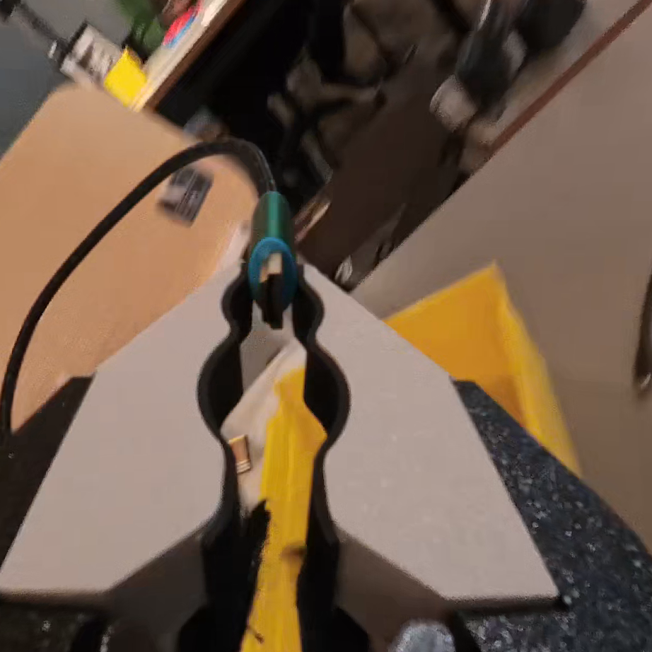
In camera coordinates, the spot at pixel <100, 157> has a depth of 53.5 cm.
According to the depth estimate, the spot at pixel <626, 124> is 55.0 cm from the camera.
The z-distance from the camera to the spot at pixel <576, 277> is 48.9 cm.
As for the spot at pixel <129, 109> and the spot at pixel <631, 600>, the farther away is the spot at pixel <129, 109>.
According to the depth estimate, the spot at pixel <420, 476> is 8.0 cm from the camera.
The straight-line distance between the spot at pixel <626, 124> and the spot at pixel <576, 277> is 17.0 cm.
